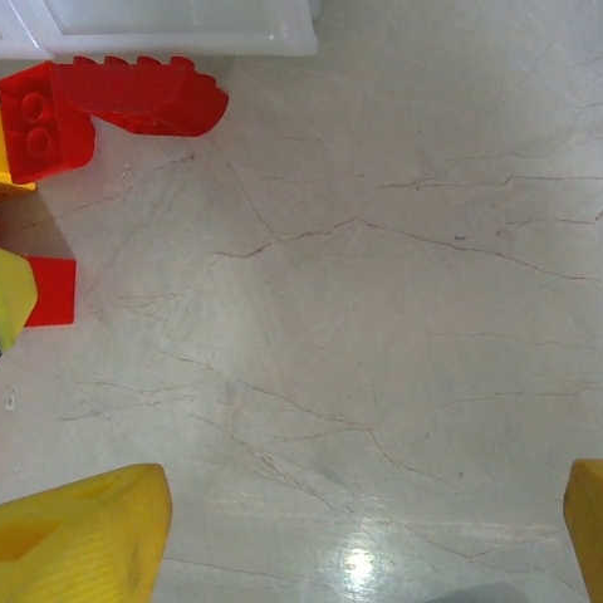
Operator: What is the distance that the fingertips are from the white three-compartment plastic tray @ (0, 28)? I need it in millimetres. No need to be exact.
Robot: 238 millimetres
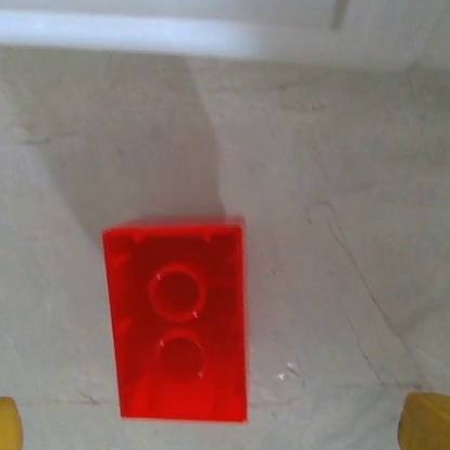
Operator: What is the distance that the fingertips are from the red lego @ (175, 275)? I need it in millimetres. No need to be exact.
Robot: 33 millimetres
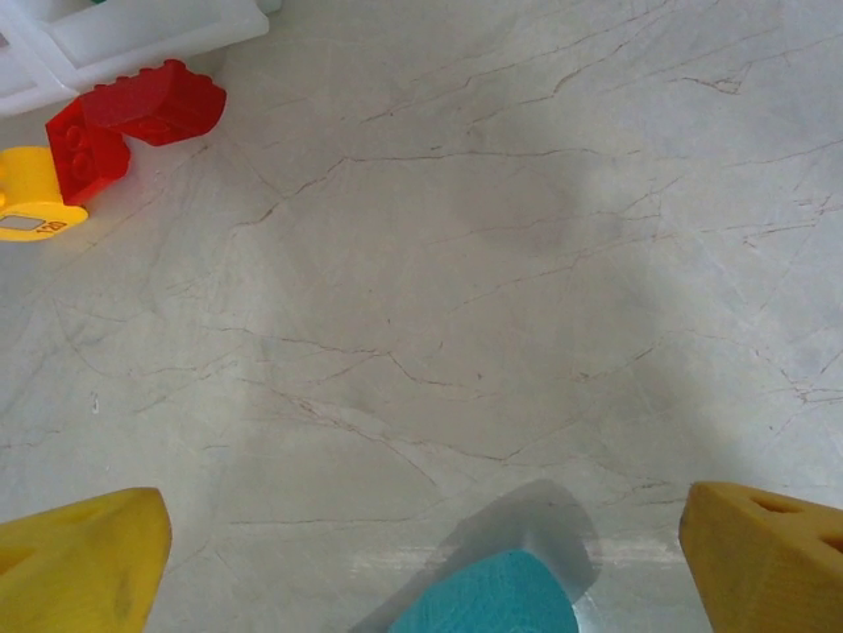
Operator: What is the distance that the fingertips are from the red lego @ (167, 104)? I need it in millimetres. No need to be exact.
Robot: 223 millimetres
